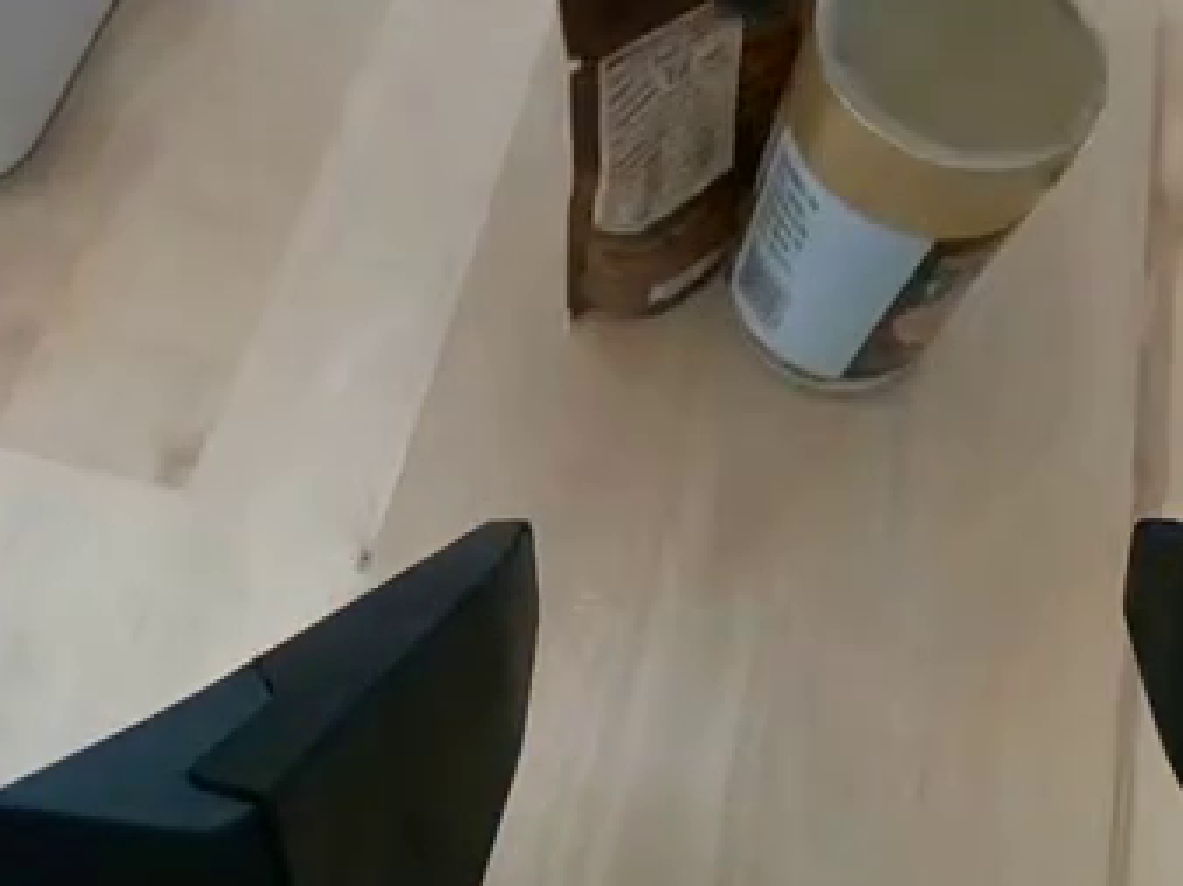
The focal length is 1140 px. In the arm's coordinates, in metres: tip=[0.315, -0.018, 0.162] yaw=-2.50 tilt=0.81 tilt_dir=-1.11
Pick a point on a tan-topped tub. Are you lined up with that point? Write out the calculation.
Tan-topped tub: pixel (918, 134)
Spot straight below the gripper: (635, 787)
Gap right in the picture: about 0.036 m
Gap up in the picture: about 0.099 m
Picture right, in the arm's axes = (cos(yaw), sin(yaw)) = (cos(-2.50), sin(-2.50)) = (-0.801, -0.598)
Picture up, in the arm's axes = (-sin(yaw), cos(yaw)) = (0.598, -0.801)
Move = gap right * picture right + gap up * picture up = 0.036 * (-0.801, -0.598) + 0.099 * (0.598, -0.801) = (0.030, -0.101) m
Goal = tip + move = (0.315, -0.018) + (0.030, -0.101) = (0.345, -0.119) m
Distance to move = sqrt(0.030^2 + (-0.101)^2) = 0.105 m
Lined up (within 0.02 m)? 0.105 >= 0.02, so no
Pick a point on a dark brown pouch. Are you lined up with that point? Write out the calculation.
Dark brown pouch: pixel (656, 148)
Spot straight below the gripper: (635, 787)
Gap right in the picture: about -0.008 m
Gap up in the picture: about 0.120 m
Picture right, in the arm's axes = (cos(yaw), sin(yaw)) = (cos(-2.50), sin(-2.50)) = (-0.801, -0.598)
Picture up, in the arm's axes = (-sin(yaw), cos(yaw)) = (0.598, -0.801)
Move = gap right * picture right + gap up * picture up = -0.008 * (-0.801, -0.598) + 0.120 * (0.598, -0.801) = (0.078, -0.091) m
Goal = tip + move = (0.315, -0.018) + (0.078, -0.091) = (0.393, -0.109) m
Distance to move = sqrt(0.078^2 + (-0.091)^2) = 0.120 m
Lined up (within 0.02 m)? 0.120 >= 0.02, so no
